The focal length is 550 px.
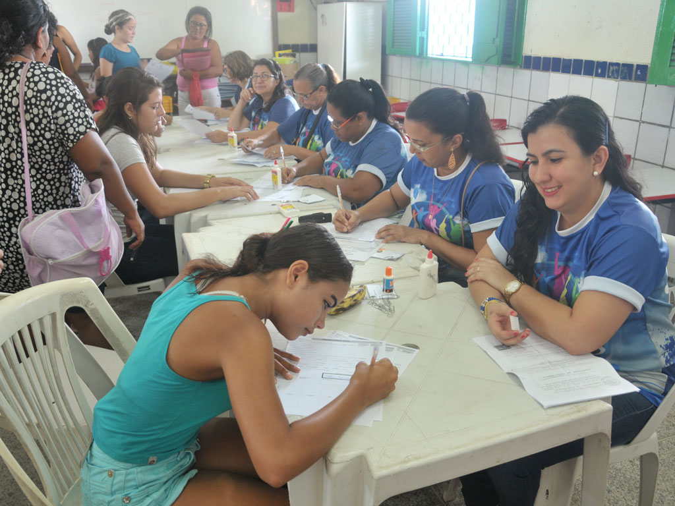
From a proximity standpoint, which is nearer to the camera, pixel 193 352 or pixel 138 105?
pixel 193 352

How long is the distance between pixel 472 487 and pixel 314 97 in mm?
2575

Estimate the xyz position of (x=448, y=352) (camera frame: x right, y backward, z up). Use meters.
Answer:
(0.28, -1.41, -0.25)

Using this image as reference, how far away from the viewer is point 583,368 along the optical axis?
133cm

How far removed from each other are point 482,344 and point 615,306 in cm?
33

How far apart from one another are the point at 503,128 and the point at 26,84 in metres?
3.48

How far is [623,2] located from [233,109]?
10.1 ft

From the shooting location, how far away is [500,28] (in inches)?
162

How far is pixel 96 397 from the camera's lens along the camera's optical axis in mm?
1599

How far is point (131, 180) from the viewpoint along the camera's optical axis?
103 inches

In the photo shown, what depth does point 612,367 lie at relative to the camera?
1327mm

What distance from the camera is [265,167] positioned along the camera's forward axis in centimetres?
347

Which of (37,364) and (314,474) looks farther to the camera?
(37,364)

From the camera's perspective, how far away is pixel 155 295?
3539mm

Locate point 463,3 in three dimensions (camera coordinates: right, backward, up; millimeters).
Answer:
(1103, -4855, 2192)

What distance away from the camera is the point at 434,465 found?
3.46 feet

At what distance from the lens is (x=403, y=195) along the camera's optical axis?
2.50 meters

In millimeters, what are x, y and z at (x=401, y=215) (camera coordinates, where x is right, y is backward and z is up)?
(315, -2740, 188)

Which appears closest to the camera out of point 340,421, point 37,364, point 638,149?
point 340,421

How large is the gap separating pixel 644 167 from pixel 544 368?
8.19ft

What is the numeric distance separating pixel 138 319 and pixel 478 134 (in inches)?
86.2

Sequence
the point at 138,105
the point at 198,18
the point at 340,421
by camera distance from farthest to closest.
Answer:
the point at 198,18 → the point at 138,105 → the point at 340,421

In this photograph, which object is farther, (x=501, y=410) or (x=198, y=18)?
(x=198, y=18)
